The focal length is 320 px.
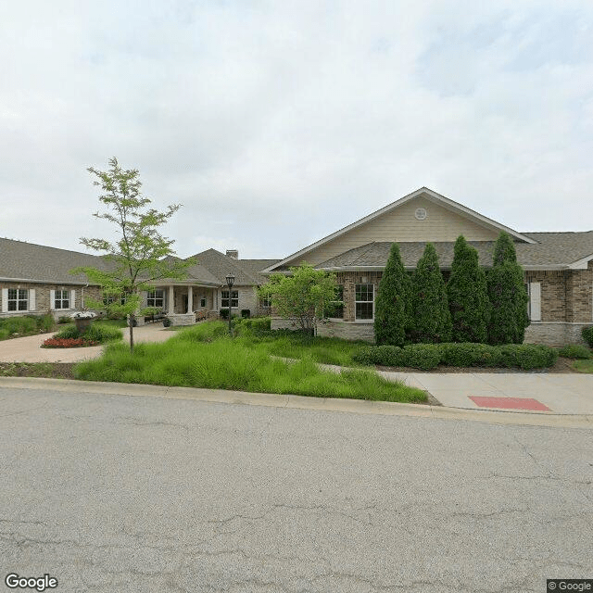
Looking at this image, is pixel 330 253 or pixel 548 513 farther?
pixel 330 253

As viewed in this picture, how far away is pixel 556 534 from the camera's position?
2.83m

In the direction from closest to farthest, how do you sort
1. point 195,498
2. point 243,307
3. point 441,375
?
point 195,498 < point 441,375 < point 243,307

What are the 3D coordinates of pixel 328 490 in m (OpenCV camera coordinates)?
(0.34, 2.09, 3.44)

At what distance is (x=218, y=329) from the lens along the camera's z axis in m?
15.1

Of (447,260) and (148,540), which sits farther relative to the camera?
(447,260)

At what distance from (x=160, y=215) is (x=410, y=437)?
8485 millimetres

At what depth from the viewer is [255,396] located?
266 inches

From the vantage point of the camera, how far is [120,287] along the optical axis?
888cm

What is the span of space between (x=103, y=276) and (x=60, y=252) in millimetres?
22474

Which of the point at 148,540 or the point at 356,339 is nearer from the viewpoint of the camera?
the point at 148,540

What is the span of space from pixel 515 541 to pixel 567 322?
14.7 metres

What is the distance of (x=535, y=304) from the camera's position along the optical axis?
14.1 m

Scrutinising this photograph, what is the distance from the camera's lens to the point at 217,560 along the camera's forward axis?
8.21 ft

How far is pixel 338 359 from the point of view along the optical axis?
32.9 ft

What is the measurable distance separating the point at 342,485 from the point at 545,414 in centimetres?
476

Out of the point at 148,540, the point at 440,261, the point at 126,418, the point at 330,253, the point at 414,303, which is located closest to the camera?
the point at 148,540

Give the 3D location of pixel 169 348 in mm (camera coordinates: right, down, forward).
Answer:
(-3608, 1483, 9062)

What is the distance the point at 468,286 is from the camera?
11.1m

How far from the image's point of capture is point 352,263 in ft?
45.9

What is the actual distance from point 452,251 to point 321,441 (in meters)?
13.0

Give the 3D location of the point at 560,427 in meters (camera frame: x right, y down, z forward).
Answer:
(4.46, 2.22, 5.42)

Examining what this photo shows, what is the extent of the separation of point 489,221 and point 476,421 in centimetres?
1358
